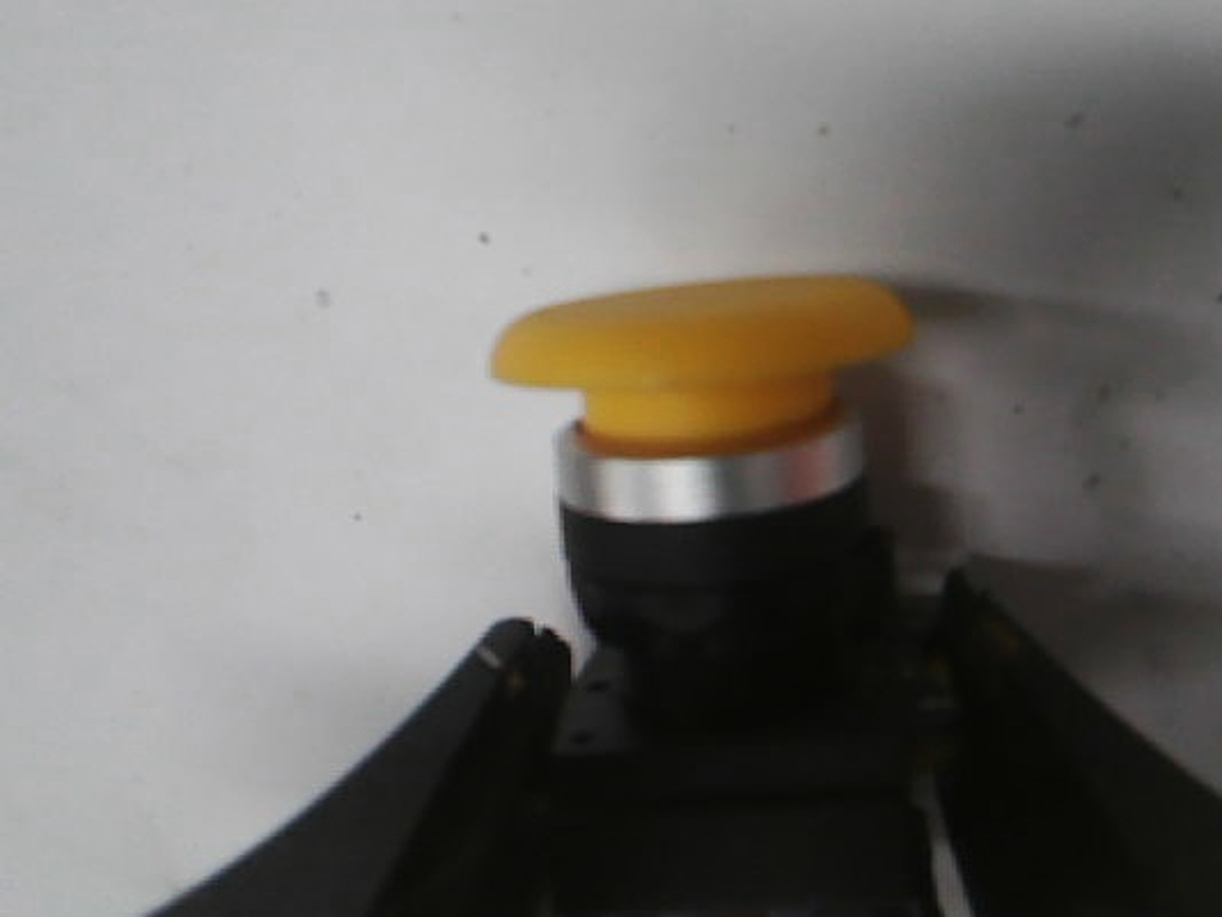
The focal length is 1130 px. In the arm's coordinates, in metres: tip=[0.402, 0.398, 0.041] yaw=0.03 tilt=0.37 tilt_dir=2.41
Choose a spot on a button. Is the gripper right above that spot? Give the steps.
Button: at (707, 466)
Going straight down, the gripper lands at: (755, 698)
Error right in the picture: about 0.003 m
Error up in the picture: about 0.028 m
Picture right, in the arm's axes = (cos(yaw), sin(yaw)) = (cos(0.03), sin(0.03)) = (1.000, 0.030)
Picture up, in the arm's axes = (-sin(yaw), cos(yaw)) = (-0.030, 1.000)
Move = error right * picture right + error up * picture up = 0.003 * (1.000, 0.030) + 0.028 * (-0.030, 1.000) = (0.002, 0.028) m
Target = tip + move = (0.402, 0.398) + (0.002, 0.028) = (0.404, 0.426) m
Length of the move = sqrt(0.002^2 + 0.028^2) = 0.028 m
Lined up (within 0.02 m)? 0.028 >= 0.02, so no
